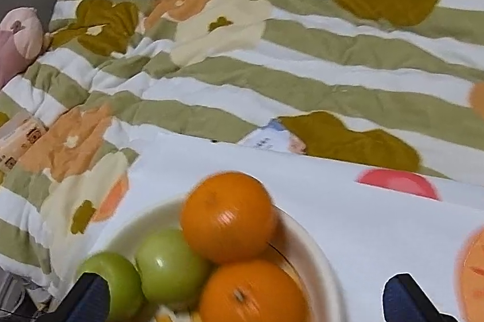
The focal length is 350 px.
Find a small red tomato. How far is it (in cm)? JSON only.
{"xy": [409, 183], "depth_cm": 26.1}
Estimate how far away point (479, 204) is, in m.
0.22
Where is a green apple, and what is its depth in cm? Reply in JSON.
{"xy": [116, 268], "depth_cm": 22.6}
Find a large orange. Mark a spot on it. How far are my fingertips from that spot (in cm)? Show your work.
Where the fingertips would meet: at (244, 277), depth ≈ 12.9 cm
Large orange: at (227, 213), depth ≈ 19.8 cm
Forward = object depth - fingertip depth = 19.8 - 12.9 = 6.9 cm
Right of the fingertips ≈ -0.9 cm
Down from the fingertips ≈ -1.8 cm
Straight-line distance = √(forward² + right² + down²) = √(6.9² + (-0.9)² + (-1.8)²) = 7.2 cm
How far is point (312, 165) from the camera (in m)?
0.30
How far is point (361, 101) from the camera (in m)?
0.54
